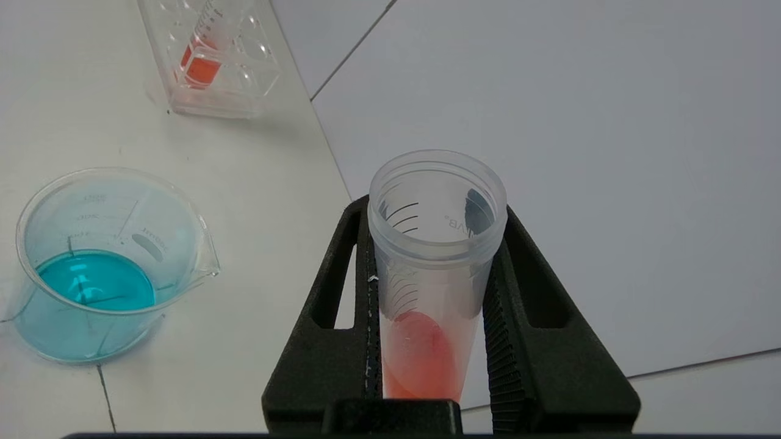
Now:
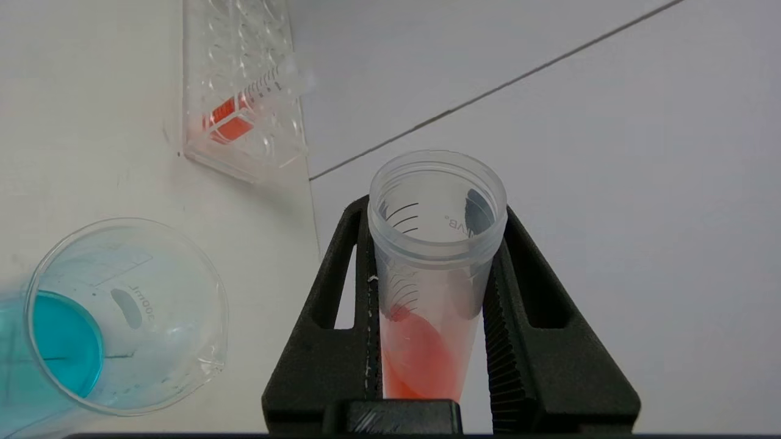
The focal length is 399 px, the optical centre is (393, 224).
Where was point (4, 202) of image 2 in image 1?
[33, 189]
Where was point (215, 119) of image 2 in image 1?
[183, 68]
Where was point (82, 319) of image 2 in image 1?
[125, 265]
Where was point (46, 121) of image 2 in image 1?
[40, 115]
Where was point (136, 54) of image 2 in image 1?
[97, 30]
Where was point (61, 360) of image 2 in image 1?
[121, 297]
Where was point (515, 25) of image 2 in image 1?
out of view
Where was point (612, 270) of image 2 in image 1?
[612, 91]
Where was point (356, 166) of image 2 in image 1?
[345, 71]
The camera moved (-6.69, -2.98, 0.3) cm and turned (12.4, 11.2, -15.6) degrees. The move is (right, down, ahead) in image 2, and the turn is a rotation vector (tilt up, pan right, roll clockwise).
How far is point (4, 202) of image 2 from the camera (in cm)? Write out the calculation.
In image 1: (33, 189)
Lens distortion: small
Without the rotation = (33, 189) rotated by (-12.4, -11.2, 15.6) degrees = (-110, 149)
Disparity in x = -110 - 4 = -114 px
Pixels from centre = -110 - 393 = -503 px
Depth = (focal length * move right - pixels from centre * move ahead) / disparity = (399 * (-6.69) - (-503) * 0.3) / (-114) = (-2669.31 - (-150.9)) / (-114) = -2518.41 / (-114) = 22.1 cm
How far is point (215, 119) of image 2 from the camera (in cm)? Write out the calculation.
In image 1: (183, 68)
Lens distortion: small
Without the rotation = (183, 68) rotated by (-12.4, -11.2, 15.6) degrees = (136, 86)
Disparity in x = 136 - 215 = -79 px
Pixels from centre = 136 - 393 = -257 px
Depth = (focal length * move right - pixels from centre * move ahead) / disparity = (399 * (-6.69) - (-257) * 0.3) / (-79) = (-2669.31 - (-77.1)) / (-79) = -2592.21 / (-79) = 32.8 cm
